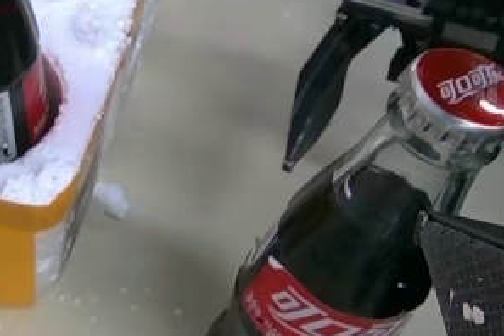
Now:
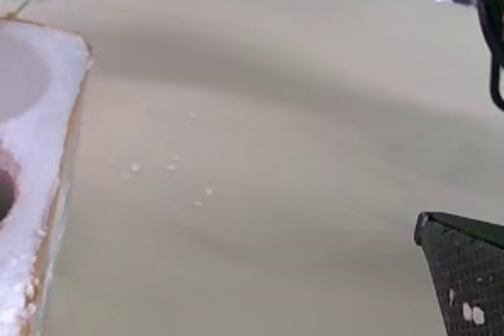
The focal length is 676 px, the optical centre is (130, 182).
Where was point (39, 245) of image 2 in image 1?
[139, 0]
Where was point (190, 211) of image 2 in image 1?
[264, 24]
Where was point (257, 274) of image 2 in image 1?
hidden
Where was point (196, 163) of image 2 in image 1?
out of view
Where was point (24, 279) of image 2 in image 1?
[126, 21]
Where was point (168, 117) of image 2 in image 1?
out of view
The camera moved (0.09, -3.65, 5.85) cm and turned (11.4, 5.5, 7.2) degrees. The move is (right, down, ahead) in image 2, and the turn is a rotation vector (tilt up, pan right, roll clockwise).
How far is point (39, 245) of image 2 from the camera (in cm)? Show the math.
Same point in image 1: (139, 0)
Lens distortion: small
Without the rotation = (139, 0) rotated by (-11.4, -5.5, -7.2) degrees = (61, 142)
Shift in y = 142 - 245 = -103 px
Pixels from centre = 142 - 182 = -40 px
Depth = (focal length · move down - pixels from centre · move ahead) / shift = (676 · (-3.65) - (-40) · 5.85) / (-103) = (-2467.4 - (-234)) / (-103) = -2233.4 / (-103) = 21.7 cm
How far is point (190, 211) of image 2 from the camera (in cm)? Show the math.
Same point in image 1: (264, 24)
Lens distortion: small
Without the rotation = (264, 24) rotated by (-11.4, -5.5, -7.2) degrees = (183, 151)
Shift in y = 151 - 211 = -60 px
Pixels from centre = 151 - 182 = -31 px
Depth = (focal length · move down - pixels from centre · move ahead) / shift = (676 · (-3.65) - (-31) · 5.85) / (-60) = (-2467.4 - (-181.35)) / (-60) = -2286.05 / (-60) = 38.1 cm
